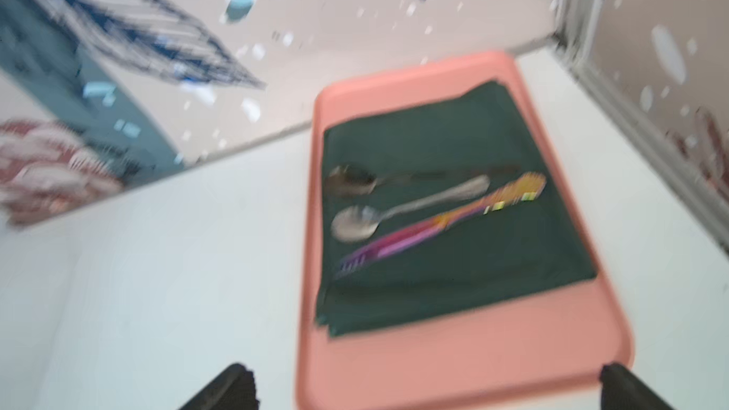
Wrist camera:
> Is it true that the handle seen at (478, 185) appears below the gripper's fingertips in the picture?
no
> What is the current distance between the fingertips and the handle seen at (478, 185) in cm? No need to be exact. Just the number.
29
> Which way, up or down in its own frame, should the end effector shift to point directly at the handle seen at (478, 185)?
down
